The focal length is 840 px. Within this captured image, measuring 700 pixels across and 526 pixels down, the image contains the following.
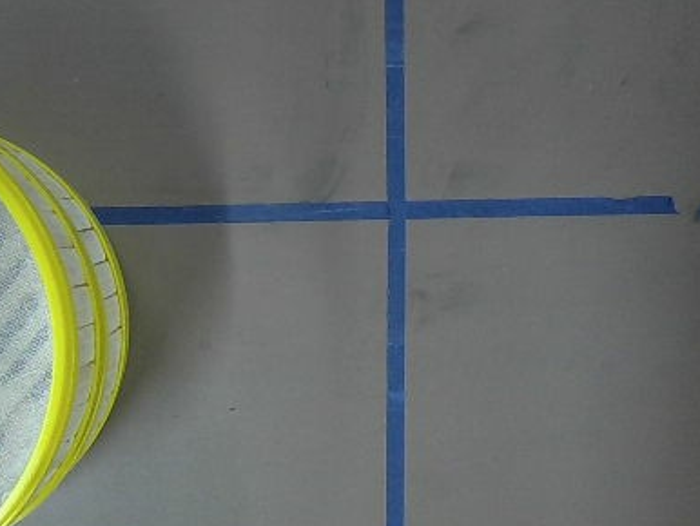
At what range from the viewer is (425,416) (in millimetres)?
473

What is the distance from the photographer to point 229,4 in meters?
0.45

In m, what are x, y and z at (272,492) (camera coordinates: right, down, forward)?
(-0.044, 0.131, 0.469)

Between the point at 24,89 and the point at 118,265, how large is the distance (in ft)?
0.35

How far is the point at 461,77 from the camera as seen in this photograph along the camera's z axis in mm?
463

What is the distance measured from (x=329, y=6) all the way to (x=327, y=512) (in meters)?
0.28

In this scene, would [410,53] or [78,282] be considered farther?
[410,53]

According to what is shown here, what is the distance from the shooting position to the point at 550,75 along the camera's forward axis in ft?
1.53

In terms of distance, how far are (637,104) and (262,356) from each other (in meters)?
0.25

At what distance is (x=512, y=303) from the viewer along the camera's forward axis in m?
0.47

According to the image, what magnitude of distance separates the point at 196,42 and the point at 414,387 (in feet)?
0.73

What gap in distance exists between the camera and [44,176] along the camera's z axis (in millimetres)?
403

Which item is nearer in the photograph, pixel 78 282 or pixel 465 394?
pixel 78 282

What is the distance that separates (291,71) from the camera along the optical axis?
455mm

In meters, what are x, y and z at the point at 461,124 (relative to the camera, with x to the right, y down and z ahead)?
(0.060, -0.075, 0.464)

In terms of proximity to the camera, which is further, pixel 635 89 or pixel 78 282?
pixel 635 89

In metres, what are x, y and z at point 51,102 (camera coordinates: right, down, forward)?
(-0.160, -0.086, 0.446)

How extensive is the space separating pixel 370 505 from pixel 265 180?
0.19 metres

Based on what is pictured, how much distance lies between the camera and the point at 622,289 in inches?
18.79

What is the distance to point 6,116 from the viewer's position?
17.51 inches

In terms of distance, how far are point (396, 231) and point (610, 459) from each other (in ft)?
0.59
